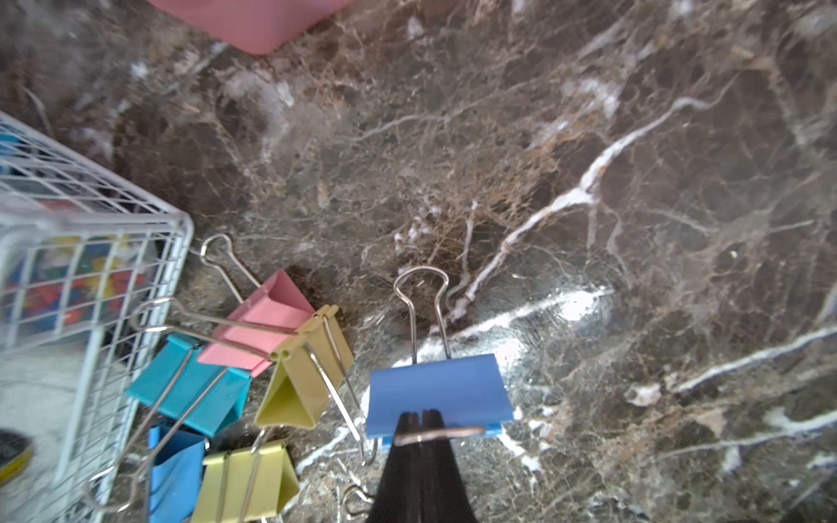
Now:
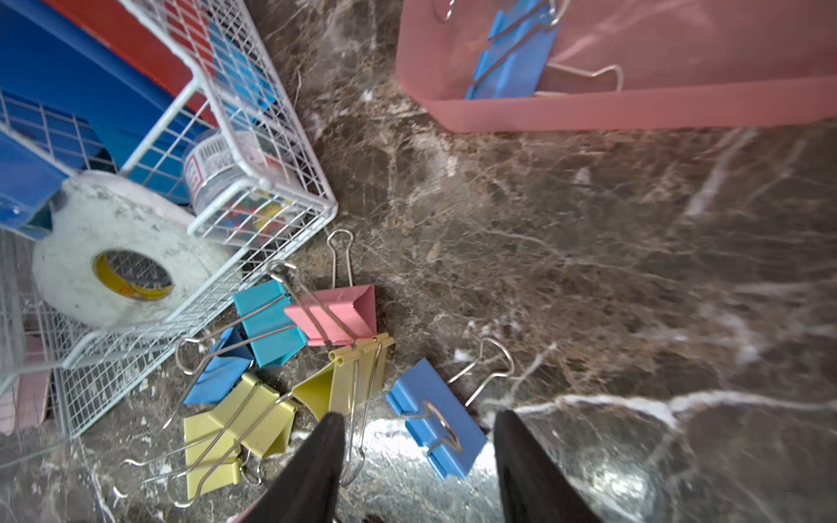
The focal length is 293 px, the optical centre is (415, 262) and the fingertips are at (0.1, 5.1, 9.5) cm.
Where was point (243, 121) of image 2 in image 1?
out of view
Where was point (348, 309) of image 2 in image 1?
[268, 306]
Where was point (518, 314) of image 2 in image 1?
[432, 198]
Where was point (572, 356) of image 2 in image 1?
[493, 201]
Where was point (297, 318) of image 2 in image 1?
[220, 358]
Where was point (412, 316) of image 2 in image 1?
[340, 271]
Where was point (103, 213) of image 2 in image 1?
out of view
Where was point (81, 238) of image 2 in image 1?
out of view
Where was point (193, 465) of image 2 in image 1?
out of view
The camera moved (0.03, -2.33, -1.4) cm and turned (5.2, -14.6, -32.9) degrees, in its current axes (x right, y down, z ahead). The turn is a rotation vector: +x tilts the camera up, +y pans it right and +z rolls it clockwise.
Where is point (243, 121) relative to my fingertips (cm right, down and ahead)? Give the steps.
Same point in image 1: out of view, so can't triangulate
Estimated depth ~ 17.0 cm
Right of the camera ~ -10.0 cm
Down from the camera ~ -7.6 cm
Offset = (right, down, depth) - fingertips = (-10.0, -7.6, 17.0) - (0.1, 5.1, 9.5) = (-10.1, -12.7, 7.5) cm
Would closing now pinch that exact spot? no
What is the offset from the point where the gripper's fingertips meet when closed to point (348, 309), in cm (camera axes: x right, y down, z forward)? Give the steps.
Same point in image 1: (268, 306)
Lens distortion: small
Corrected for the turn = (268, 306) rotated by (-5.2, 14.6, 32.9) degrees = (341, 267)
Shift in y = 267 - 309 = -42 px
Pixels from centre = 267 - 262 = 5 px
Depth = (focal length * move down - pixels from centre * move ahead) / shift = (293 * (-2.33) - 5 * (-1.4)) / (-42) = (-682.69 - (-7)) / (-42) = -675.69 / (-42) = 16.1 cm
Right of the camera ~ -3.7 cm
Down from the camera ~ 2.4 cm
Offset = (right, down, depth) - fingertips = (-3.7, 2.4, 16.1) - (0.1, 5.1, 9.5) = (-3.8, -2.7, 6.6) cm
Would closing now pinch that exact spot? no
